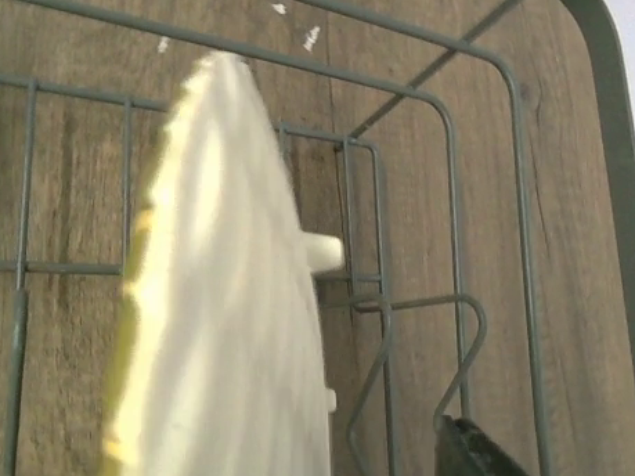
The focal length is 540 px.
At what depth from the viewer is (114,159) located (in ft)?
0.667

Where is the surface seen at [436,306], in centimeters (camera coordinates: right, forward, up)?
(5.8, 26.0, -3.3)

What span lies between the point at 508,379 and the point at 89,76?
0.236 meters

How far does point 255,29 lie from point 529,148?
17.4 cm

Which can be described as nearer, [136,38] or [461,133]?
[136,38]

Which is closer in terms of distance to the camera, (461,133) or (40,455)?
(40,455)

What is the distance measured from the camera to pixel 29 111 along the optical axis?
192 millimetres

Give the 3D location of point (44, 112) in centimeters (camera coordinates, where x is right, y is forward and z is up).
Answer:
(-9.7, 19.5, 4.5)

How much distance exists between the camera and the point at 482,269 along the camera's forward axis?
0.279 metres

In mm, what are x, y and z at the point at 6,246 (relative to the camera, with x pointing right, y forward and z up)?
(-103, 181, -3)

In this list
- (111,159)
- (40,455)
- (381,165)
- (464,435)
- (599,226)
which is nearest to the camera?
(464,435)

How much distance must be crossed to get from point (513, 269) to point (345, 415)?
0.129 metres

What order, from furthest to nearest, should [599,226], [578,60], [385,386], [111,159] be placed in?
[578,60]
[599,226]
[385,386]
[111,159]

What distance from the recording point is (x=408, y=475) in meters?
0.233

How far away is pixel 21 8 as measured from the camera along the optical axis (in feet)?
0.652

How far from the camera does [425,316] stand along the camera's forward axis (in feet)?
0.836

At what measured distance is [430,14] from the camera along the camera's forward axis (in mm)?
299

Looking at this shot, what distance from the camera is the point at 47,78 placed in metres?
0.198

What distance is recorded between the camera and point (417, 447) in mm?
237

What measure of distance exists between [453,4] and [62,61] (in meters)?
0.214

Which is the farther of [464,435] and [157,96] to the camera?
[157,96]
